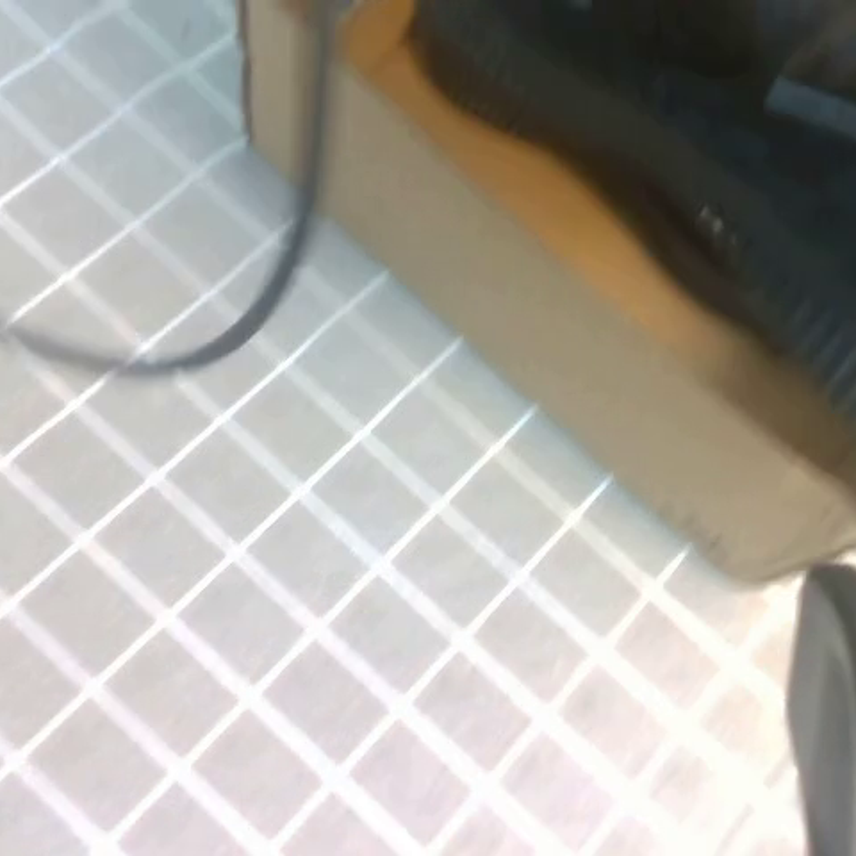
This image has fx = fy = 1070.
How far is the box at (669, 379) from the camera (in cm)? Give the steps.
Real size ≈ 25.5 cm
Edge pixels: (338, 80), (853, 545)
Apparent size = √((853 - 338)² + (545 - 80)²) = 694 px
Depth = focal length · real size / apparent size = 1070 · 25.5 / 694 = 39.3 cm
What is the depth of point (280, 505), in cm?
46.7
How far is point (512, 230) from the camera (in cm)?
39.2
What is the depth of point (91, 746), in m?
0.423
